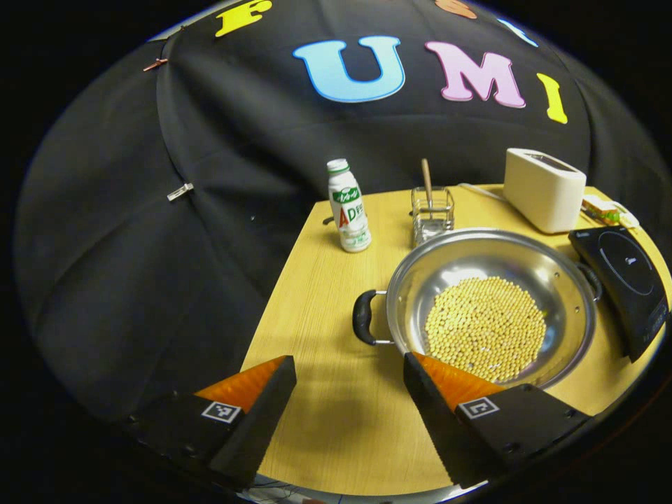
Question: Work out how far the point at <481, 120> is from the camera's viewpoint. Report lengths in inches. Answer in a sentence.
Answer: Looking through the camera, the point at <481, 120> is about 20.7 inches away.

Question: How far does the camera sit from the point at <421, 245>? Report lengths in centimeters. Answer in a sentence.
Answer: The distance between the lens and the point at <421, 245> is 30.2 centimeters.

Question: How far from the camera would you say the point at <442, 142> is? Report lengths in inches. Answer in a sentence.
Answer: In this image, the depth of the point at <442, 142> is roughly 24.2 inches.

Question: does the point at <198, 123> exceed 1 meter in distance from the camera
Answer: No.

